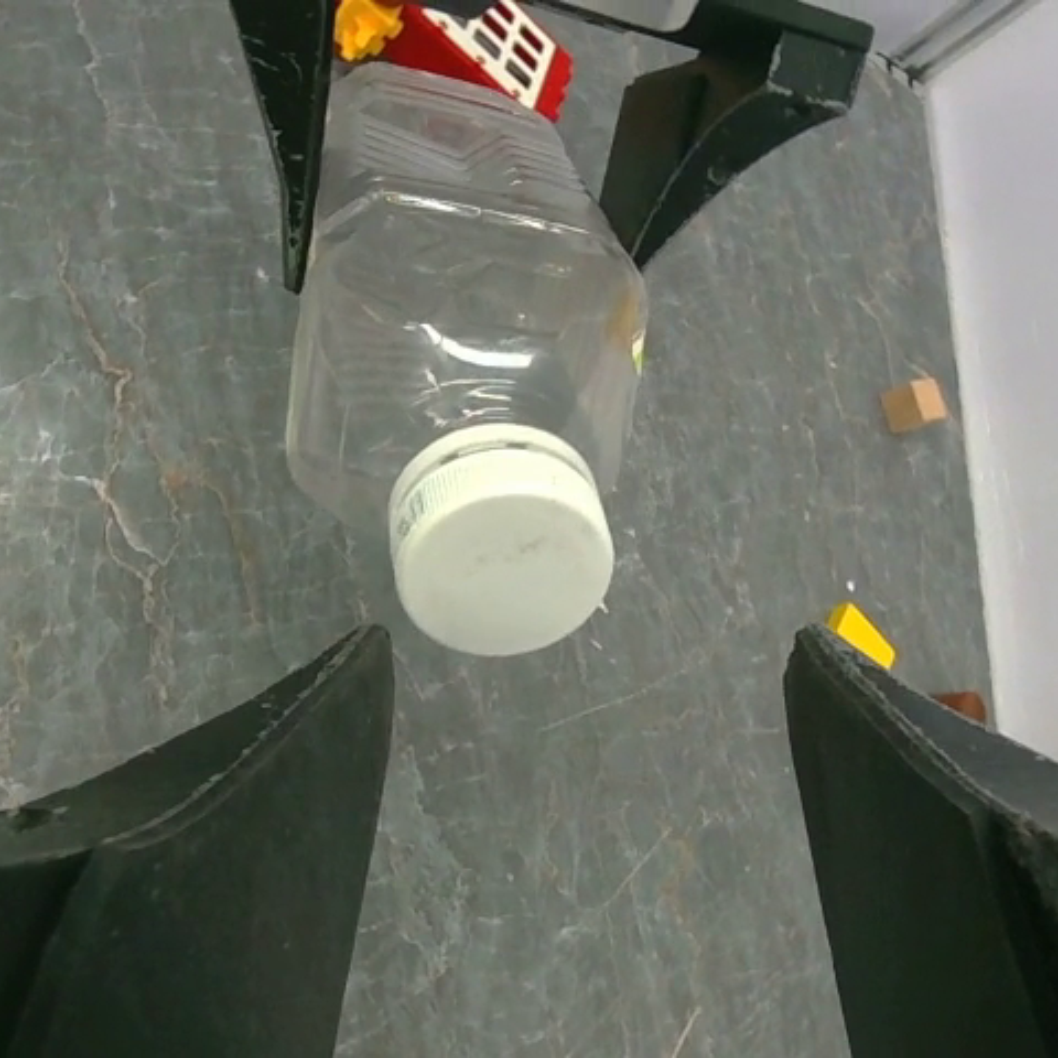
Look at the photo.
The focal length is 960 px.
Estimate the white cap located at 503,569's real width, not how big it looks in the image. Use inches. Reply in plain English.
Measured across, the white cap located at 503,569 comes to 1.5 in.
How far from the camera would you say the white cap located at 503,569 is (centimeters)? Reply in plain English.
The white cap located at 503,569 has a depth from the camera of 16.9 cm.
